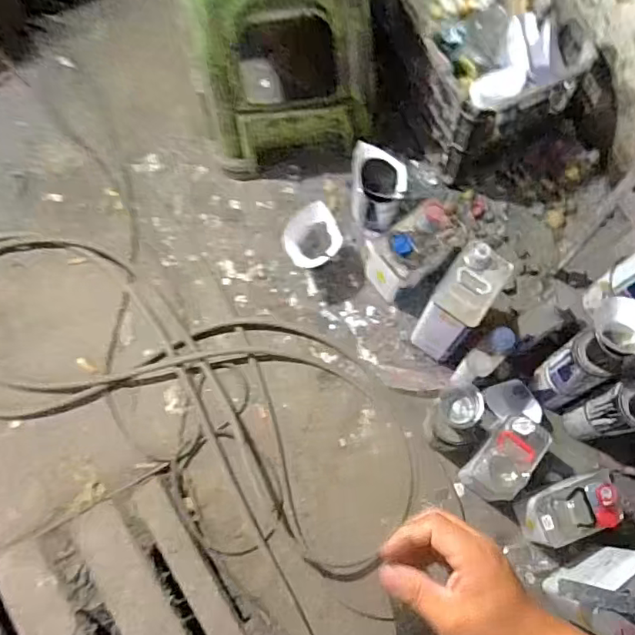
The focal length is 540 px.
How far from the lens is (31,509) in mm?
1243

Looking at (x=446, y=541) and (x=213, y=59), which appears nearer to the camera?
(x=446, y=541)

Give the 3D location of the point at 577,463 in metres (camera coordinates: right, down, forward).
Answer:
(0.657, 0.367, 1.217)

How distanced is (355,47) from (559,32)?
1.634 ft

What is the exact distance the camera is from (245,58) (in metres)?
1.58

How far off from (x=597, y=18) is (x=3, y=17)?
1388 millimetres

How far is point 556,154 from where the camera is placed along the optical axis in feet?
4.90

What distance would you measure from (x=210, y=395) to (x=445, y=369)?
554 millimetres

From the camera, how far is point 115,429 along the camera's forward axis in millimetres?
1284

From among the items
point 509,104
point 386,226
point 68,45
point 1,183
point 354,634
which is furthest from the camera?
point 68,45

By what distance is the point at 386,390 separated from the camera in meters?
1.29

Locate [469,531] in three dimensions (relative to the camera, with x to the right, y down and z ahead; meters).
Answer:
(0.100, 0.141, 0.321)

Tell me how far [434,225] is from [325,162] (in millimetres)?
349

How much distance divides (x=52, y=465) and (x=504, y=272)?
106.0 cm

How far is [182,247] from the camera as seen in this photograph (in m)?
1.44

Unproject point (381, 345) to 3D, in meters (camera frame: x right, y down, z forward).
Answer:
(0.167, 0.083, 1.329)

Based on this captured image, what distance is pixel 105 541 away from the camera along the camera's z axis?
121.0cm

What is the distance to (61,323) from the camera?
1384mm

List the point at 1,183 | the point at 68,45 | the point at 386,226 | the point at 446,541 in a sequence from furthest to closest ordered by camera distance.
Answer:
the point at 68,45 > the point at 1,183 > the point at 386,226 > the point at 446,541

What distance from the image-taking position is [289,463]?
4.058 feet

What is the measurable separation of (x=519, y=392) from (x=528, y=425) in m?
0.20

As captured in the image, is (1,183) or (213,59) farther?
(1,183)

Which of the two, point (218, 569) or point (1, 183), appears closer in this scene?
point (218, 569)
